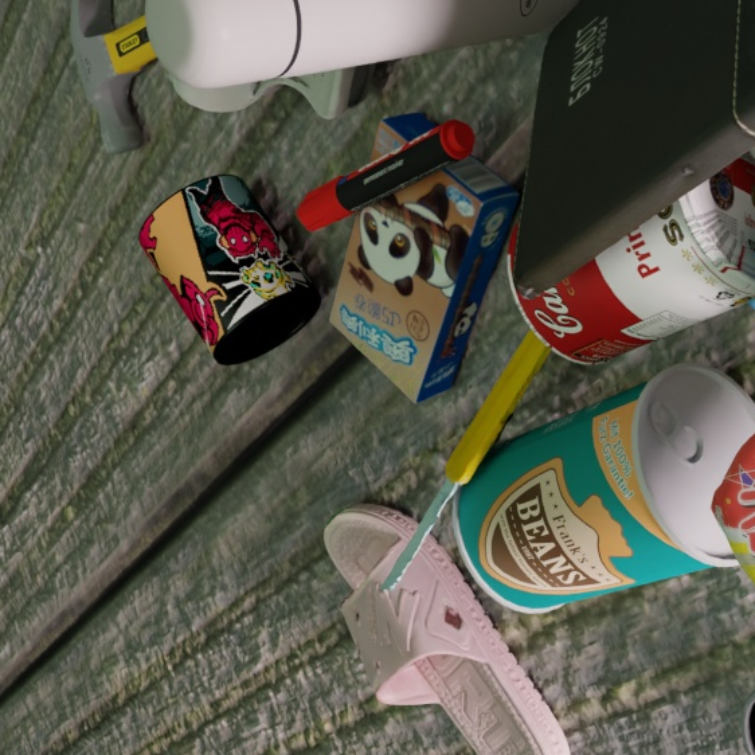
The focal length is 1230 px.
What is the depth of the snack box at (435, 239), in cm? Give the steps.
Edge pixels: (477, 158), (411, 400)
Actual span ~ 14.9 cm
Span in the image = sqrt((477 - 411)**2 + (400 - 158)**2) = 251 px
Depth = focal length * actual span / span in the image = 1230 * 14.9 / 251 = 73.0 cm
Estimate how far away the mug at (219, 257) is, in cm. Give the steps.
Edge pixels: (179, 189), (280, 344)
Actual span ~ 12.6 cm
Span in the image = sqrt((280 - 179)**2 + (344 - 189)**2) = 185 px
Depth = focal length * actual span / span in the image = 1230 * 12.6 / 185 = 83.8 cm
